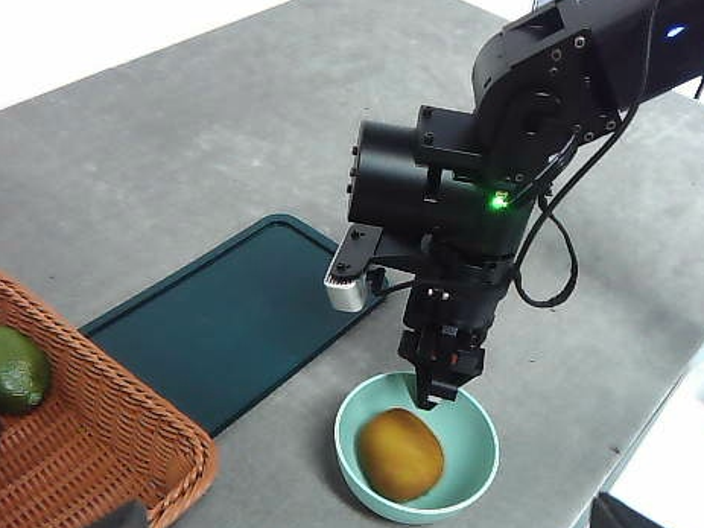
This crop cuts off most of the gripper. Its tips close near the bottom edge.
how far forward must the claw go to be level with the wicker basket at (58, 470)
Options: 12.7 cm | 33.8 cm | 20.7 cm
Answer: 33.8 cm
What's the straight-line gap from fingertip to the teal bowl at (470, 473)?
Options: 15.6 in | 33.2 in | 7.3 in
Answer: 15.6 in
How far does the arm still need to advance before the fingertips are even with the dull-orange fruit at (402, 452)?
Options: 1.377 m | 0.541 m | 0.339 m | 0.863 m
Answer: 0.339 m
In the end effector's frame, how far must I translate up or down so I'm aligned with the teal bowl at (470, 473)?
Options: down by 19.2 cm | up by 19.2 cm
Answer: down by 19.2 cm
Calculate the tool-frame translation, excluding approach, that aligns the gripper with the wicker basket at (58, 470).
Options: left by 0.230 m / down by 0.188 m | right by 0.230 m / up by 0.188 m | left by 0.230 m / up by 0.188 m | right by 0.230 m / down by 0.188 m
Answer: left by 0.230 m / down by 0.188 m
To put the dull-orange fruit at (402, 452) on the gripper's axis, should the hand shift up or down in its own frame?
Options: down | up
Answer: down
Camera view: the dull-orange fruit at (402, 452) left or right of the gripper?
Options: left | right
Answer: right
